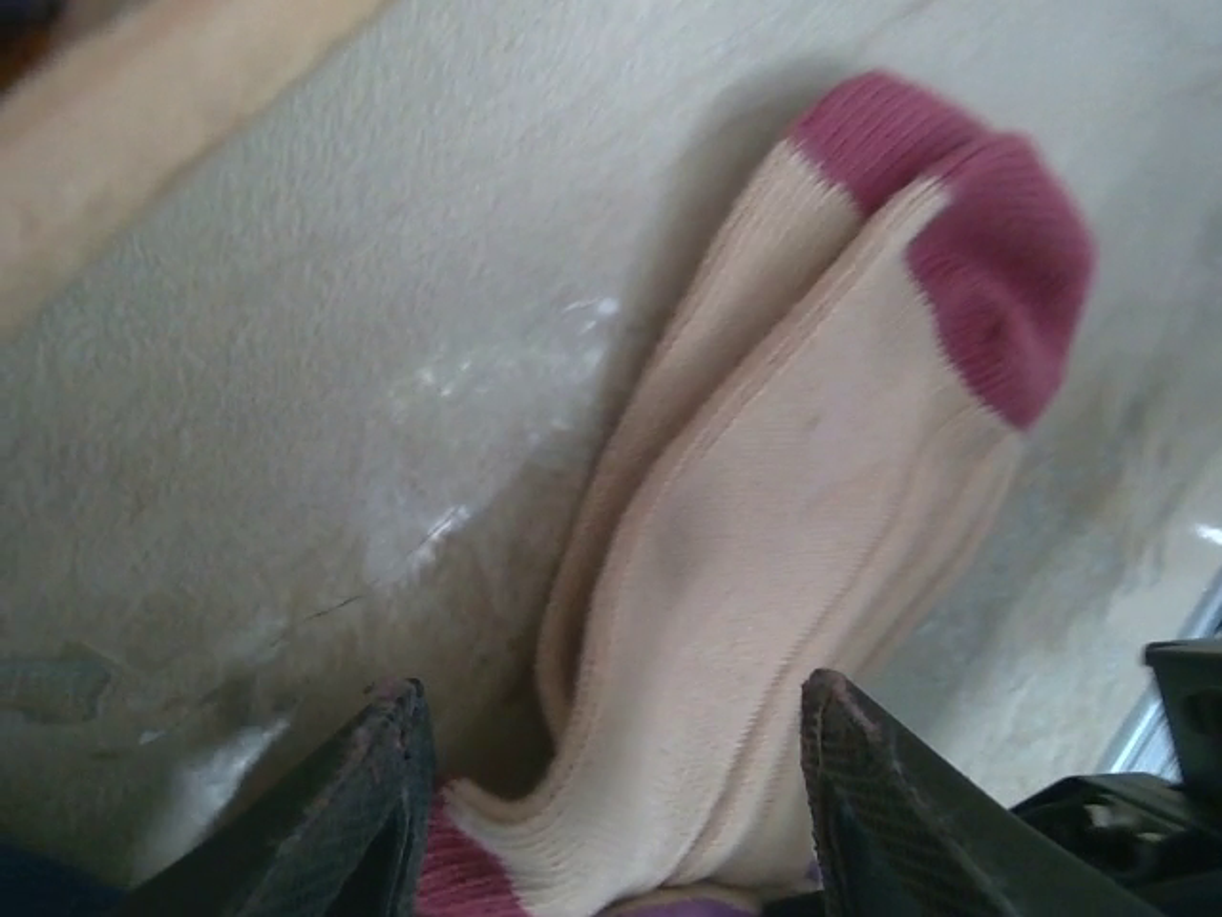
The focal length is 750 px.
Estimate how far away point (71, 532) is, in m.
0.079
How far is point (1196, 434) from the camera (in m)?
0.223
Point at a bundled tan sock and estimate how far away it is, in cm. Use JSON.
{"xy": [881, 128], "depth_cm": 11.0}
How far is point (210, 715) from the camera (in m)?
0.091
